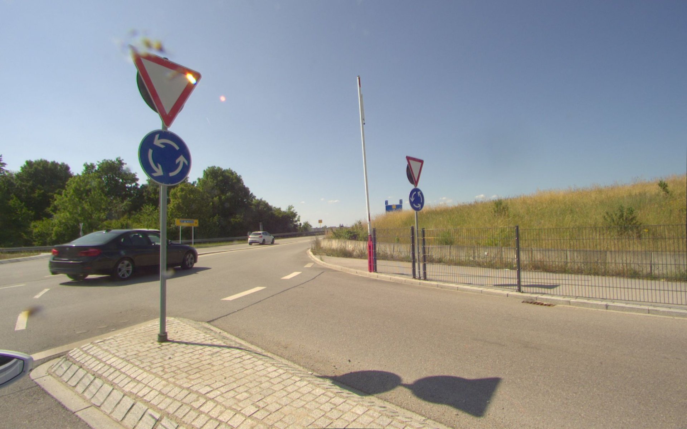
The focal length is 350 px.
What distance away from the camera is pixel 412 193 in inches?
349

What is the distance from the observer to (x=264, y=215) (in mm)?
65571

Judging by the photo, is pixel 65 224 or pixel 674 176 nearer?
pixel 674 176

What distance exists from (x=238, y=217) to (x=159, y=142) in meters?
59.8

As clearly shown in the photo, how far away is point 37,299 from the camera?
7306mm

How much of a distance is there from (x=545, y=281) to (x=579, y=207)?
10.3m

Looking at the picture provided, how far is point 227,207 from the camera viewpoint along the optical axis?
63072mm

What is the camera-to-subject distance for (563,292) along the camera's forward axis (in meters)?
7.55

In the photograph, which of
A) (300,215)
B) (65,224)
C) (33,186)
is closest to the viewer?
(65,224)

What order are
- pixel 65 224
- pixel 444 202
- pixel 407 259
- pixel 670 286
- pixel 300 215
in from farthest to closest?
pixel 300 215, pixel 65 224, pixel 444 202, pixel 407 259, pixel 670 286

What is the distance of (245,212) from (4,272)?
51.5 metres

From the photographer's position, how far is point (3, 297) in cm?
741

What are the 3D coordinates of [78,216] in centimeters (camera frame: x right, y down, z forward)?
(-3099, -54, 4108)

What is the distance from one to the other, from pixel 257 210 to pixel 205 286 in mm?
58735

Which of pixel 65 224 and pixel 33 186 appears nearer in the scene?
pixel 65 224

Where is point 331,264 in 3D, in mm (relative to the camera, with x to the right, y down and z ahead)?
(-461, 1609, 13502)

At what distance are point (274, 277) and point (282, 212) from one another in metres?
60.1

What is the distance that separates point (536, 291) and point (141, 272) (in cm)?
1159

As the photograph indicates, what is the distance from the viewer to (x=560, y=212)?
1620cm

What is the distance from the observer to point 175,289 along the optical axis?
8.38 meters

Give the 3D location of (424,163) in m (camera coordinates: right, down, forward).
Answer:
(2.15, -1.49, 9.39)

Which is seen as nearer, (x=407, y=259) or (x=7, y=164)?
(x=407, y=259)

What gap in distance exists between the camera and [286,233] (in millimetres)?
63182
